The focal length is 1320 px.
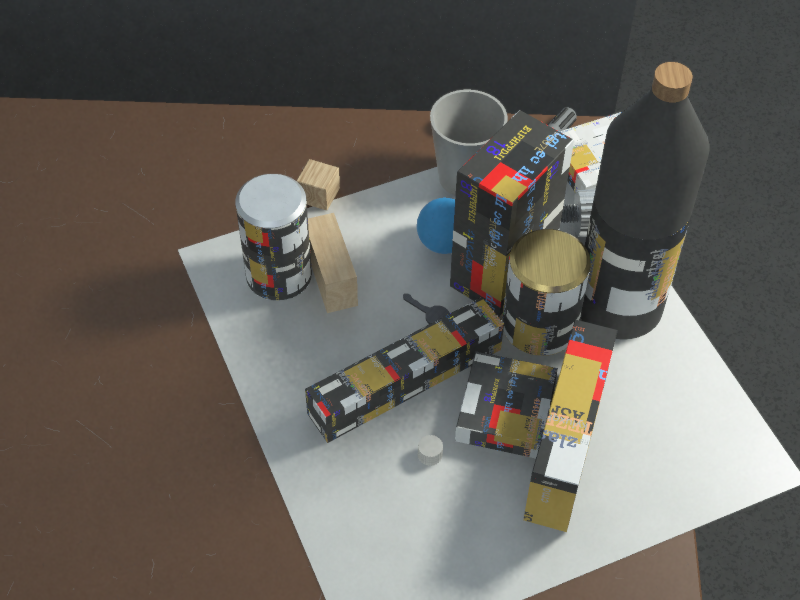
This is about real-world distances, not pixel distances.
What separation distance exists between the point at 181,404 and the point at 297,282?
0.17 meters

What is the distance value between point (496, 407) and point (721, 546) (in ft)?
2.45

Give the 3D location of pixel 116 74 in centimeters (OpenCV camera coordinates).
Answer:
(-38.8, -30.9, 180.7)

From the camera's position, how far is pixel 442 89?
1.81 m

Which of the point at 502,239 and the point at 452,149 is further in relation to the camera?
the point at 452,149

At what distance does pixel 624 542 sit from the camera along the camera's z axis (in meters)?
1.16

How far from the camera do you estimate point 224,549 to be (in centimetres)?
115.2

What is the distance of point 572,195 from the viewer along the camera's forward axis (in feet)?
4.57

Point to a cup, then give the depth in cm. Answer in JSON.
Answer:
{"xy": [463, 126], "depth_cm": 138.7}

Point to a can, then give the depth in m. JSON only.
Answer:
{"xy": [274, 236], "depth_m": 1.223}

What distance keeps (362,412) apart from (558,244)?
0.778 feet

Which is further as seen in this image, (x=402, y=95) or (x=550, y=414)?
(x=402, y=95)

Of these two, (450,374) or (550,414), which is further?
(450,374)

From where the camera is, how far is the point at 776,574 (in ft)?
5.89

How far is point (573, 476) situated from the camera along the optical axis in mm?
1096

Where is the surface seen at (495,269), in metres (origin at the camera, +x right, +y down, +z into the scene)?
(0.090, -0.029, 1.248)

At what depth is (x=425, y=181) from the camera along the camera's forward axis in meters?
1.40

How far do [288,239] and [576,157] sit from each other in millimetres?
341

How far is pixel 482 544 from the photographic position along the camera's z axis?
3.791ft
